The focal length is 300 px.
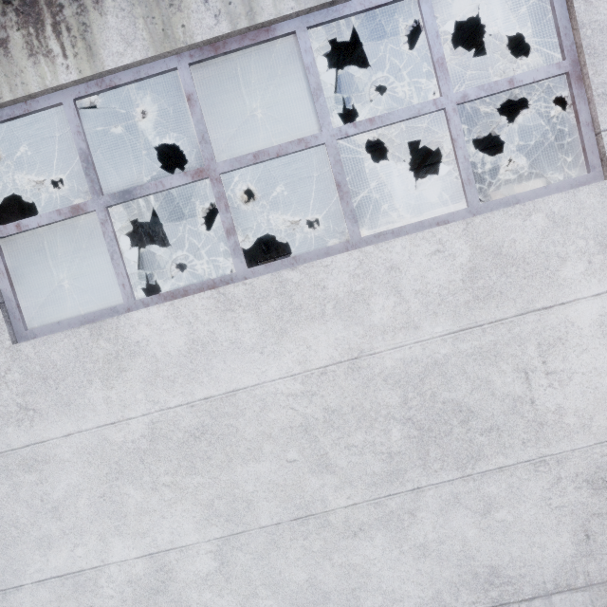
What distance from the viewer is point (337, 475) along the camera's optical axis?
2850 millimetres

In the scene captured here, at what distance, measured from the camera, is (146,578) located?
2.95 metres

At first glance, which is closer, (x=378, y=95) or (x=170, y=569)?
(x=170, y=569)

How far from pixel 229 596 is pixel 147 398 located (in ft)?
6.84

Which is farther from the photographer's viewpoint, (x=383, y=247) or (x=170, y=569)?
(x=170, y=569)

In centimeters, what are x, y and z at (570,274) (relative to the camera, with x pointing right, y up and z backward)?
(237, 26, -270)

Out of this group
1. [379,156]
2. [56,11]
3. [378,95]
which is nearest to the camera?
[56,11]

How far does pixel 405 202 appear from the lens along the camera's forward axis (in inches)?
725

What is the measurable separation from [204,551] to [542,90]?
1444cm

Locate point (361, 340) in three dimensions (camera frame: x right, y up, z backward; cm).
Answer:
(53, -34, -277)

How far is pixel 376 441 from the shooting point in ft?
9.26

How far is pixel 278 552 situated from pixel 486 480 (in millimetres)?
2076

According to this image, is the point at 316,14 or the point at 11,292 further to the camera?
the point at 11,292

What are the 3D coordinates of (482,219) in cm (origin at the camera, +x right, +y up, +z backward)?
(158, 74, -268)

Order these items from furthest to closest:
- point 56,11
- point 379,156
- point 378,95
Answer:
point 379,156 > point 378,95 > point 56,11

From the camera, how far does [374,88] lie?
6.52 m

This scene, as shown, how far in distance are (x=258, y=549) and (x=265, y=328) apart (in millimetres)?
2133

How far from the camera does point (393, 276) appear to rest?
273cm

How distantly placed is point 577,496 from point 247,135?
8.08 m

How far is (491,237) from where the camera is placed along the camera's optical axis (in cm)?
269

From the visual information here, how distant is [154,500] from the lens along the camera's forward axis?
9.52ft

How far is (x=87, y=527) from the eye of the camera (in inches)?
115

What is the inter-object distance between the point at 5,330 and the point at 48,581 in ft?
8.19
